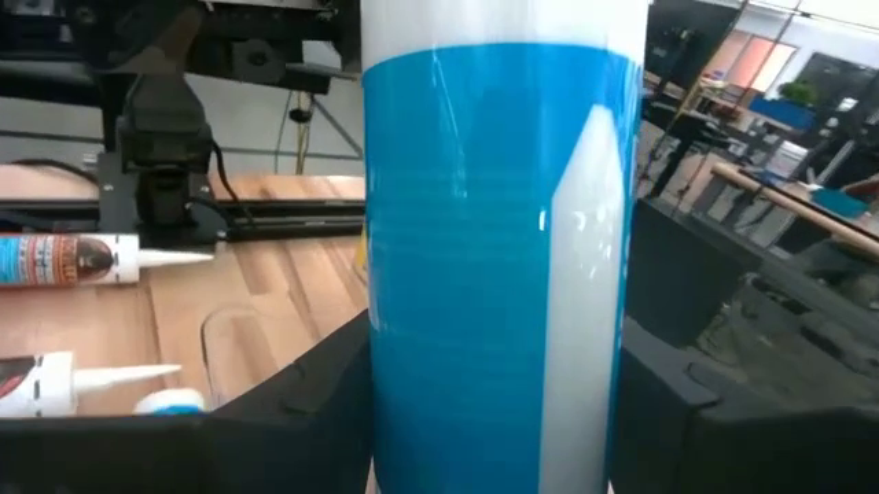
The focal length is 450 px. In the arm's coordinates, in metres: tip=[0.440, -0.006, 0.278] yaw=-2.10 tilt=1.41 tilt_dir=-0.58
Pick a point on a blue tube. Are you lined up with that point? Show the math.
Blue tube: pixel (496, 261)
Spot straight below the gripper: below the image
Gap right in the image ~ -0.010 m
Gap up in the image ~ -0.026 m, ignoring height (the point only appears above the landing spot because of the viewpoint)
Image right, in the arm's axes = (cos(yaw), sin(yaw)) = (cos(-2.10), sin(-2.10)) = (-0.505, -0.863)
Image up, in the arm's axes = (-sin(yaw), cos(yaw)) = (0.863, -0.505)
Move = gap right * image right + gap up * image up = -0.010 * (-0.505, -0.863) + (-0.026) * (0.863, -0.505) = (-0.017, 0.022) m
Target = tip + move = (0.440, -0.006) + (-0.017, 0.022) = (0.423, 0.016) m
Distance to move = sqrt((-0.017)**2 + 0.022**2) = 0.028 m
Lined up (within 0.02 m)? 0.028 >= 0.02, so no
